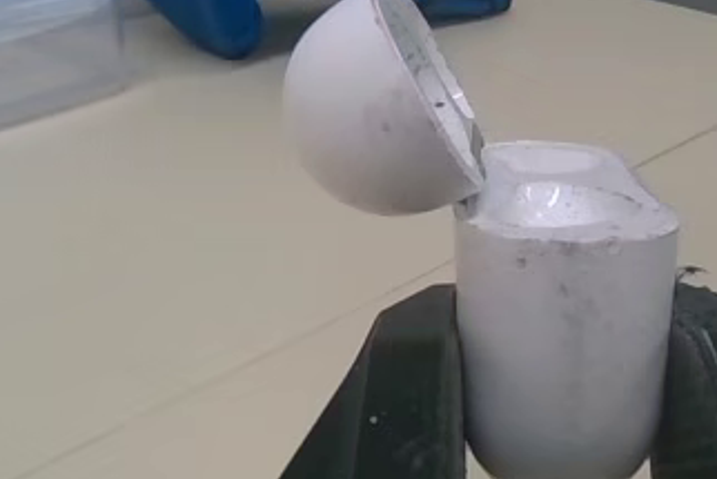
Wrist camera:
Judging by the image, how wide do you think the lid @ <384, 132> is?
Just about 0.015m.
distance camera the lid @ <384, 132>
0.073m.
